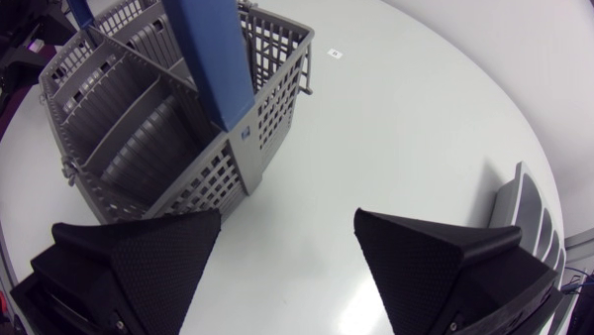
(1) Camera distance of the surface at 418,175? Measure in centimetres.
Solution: 22.3 cm
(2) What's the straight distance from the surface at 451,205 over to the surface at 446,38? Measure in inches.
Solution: 15.4 in
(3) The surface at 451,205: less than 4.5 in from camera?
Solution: no
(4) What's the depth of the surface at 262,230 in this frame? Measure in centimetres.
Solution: 18.9 cm
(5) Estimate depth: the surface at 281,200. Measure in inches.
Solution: 7.9 in
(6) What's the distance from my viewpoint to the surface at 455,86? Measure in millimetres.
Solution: 291 mm
